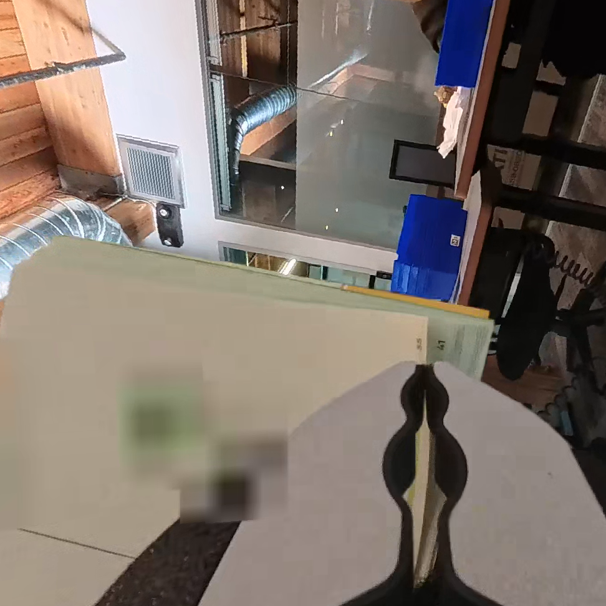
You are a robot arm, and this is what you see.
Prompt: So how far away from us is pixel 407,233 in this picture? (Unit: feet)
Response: ~5.8 ft

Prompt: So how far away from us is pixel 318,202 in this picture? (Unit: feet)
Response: ~12.9 ft

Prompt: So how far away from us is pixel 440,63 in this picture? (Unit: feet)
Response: ~4.4 ft

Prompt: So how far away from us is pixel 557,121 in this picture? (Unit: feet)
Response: ~11.4 ft

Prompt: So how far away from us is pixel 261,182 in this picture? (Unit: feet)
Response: ~13.6 ft

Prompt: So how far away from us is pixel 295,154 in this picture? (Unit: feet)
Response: ~13.1 ft

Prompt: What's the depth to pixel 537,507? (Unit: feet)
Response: ~0.2 ft

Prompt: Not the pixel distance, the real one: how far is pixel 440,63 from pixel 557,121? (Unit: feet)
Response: ~8.7 ft

